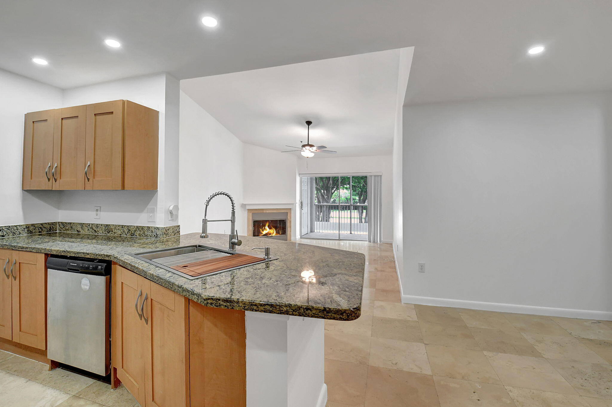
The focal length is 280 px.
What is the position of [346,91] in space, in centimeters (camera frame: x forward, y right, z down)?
(380, 55, -152)

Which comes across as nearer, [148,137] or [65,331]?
[65,331]

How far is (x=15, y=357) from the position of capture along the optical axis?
84.6 inches

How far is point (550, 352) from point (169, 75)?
13.0 ft

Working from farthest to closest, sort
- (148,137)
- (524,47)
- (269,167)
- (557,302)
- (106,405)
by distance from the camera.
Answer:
(269,167), (557,302), (148,137), (524,47), (106,405)

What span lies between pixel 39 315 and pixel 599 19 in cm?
412

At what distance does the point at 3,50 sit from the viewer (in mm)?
2162

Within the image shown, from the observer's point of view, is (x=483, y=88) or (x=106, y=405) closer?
(x=106, y=405)

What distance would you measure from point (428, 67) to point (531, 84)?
1.17 metres

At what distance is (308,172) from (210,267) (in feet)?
22.3

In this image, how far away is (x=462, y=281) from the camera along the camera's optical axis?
10.3ft

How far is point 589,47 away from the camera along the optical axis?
2055 millimetres

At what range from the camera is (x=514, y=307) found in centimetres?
300

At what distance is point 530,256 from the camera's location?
2965 millimetres

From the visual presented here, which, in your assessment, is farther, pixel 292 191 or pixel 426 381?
pixel 292 191

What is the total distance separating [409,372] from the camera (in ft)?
6.43

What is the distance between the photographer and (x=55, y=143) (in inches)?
97.0

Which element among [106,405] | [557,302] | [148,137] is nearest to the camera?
[106,405]

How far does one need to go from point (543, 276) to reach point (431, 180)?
149cm

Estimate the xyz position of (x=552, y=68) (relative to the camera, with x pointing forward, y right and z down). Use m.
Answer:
(2.35, 2.06, -1.13)

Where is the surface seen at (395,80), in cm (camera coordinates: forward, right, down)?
(348, 111, -152)

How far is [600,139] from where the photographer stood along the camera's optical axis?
2814mm

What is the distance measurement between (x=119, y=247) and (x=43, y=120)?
1.59 m
